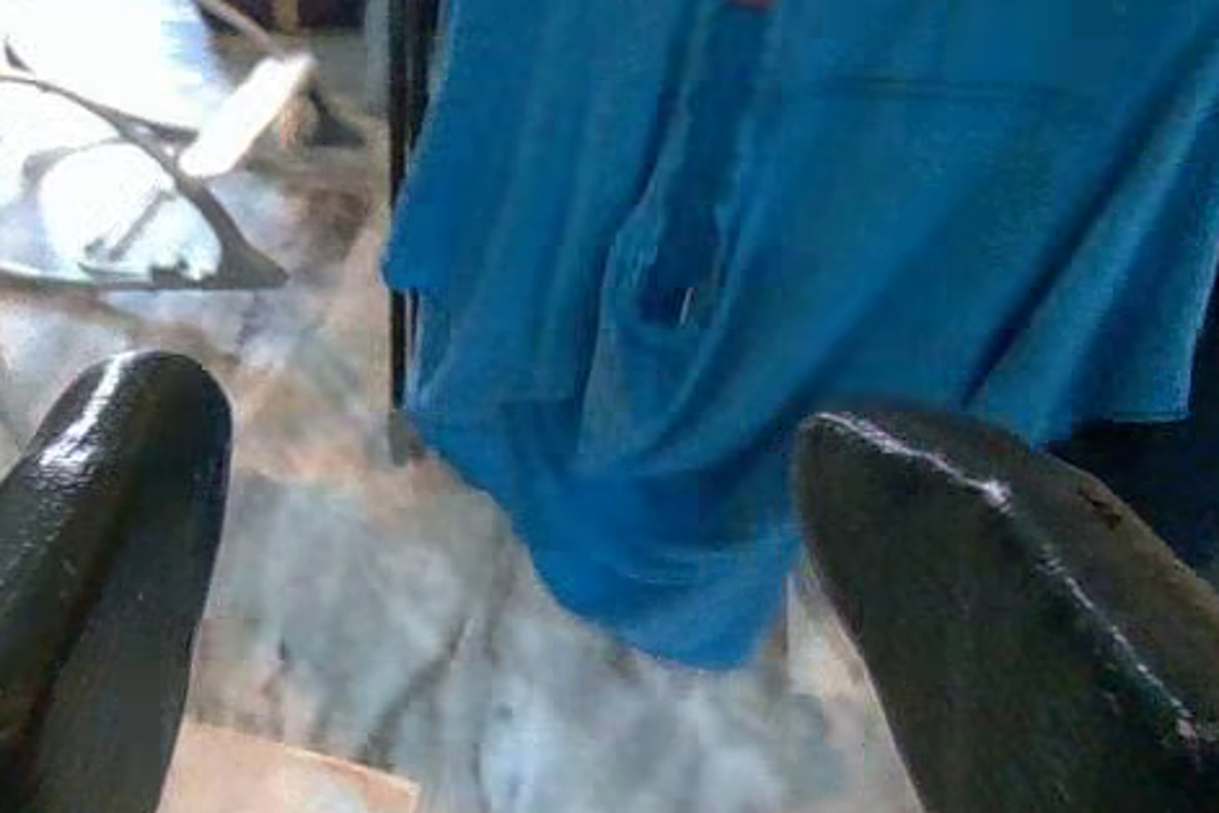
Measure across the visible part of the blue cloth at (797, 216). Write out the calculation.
Physical size ≈ 40.0 cm
Edges: (426, 127), (1201, 313)
Size in pixels = √((1201 − 426)² + (313 − 127)²) = 797 px
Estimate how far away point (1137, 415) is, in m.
0.467
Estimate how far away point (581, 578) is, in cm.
76.6
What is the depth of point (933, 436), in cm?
8.4
